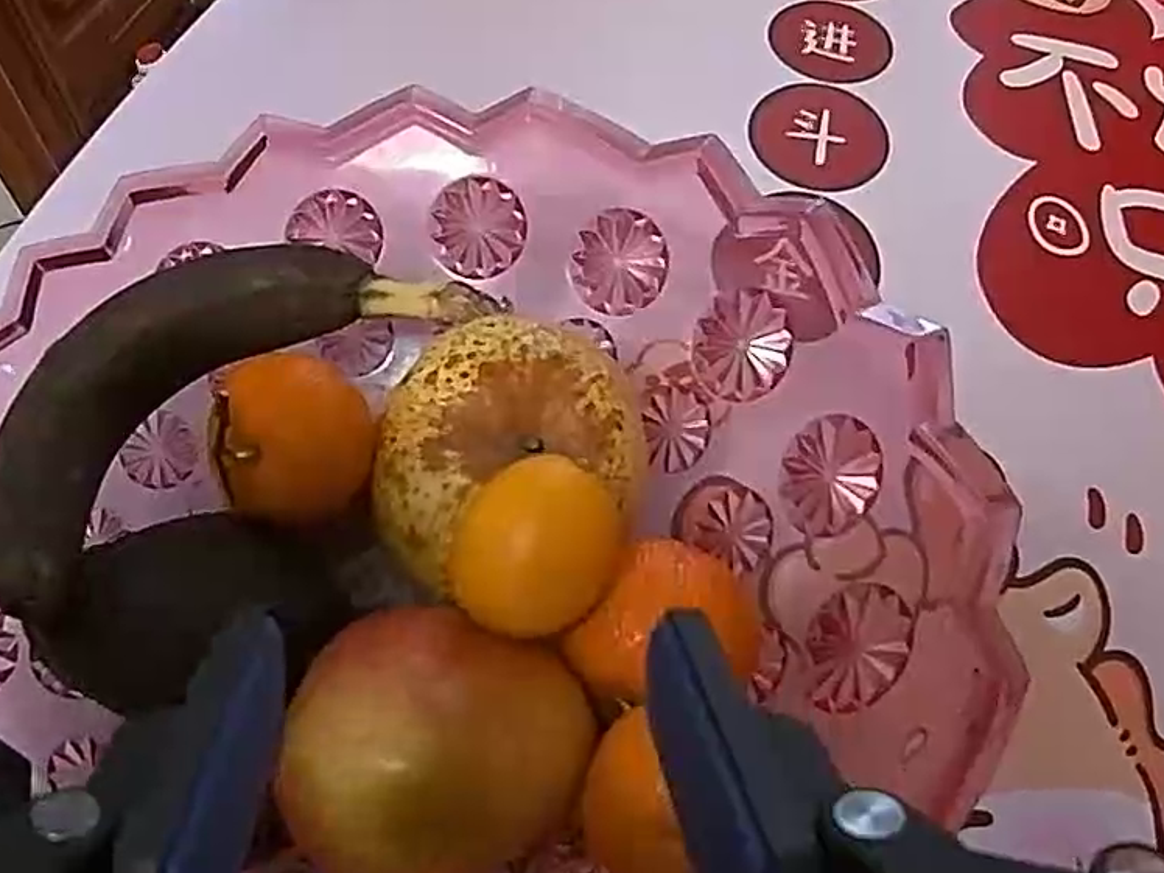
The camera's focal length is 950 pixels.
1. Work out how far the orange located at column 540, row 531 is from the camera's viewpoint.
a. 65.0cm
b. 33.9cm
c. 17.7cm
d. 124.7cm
c
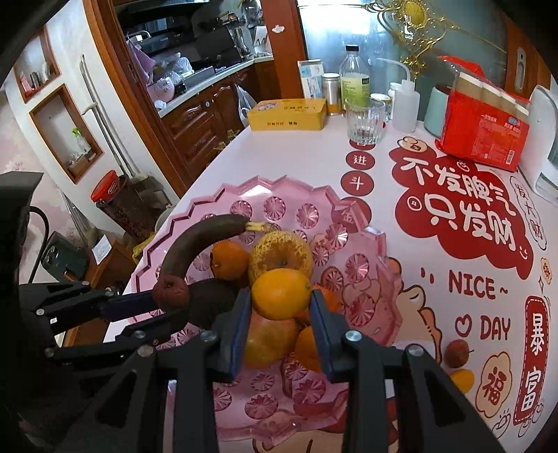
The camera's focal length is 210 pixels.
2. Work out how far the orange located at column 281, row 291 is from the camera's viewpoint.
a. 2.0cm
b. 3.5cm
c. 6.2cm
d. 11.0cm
d
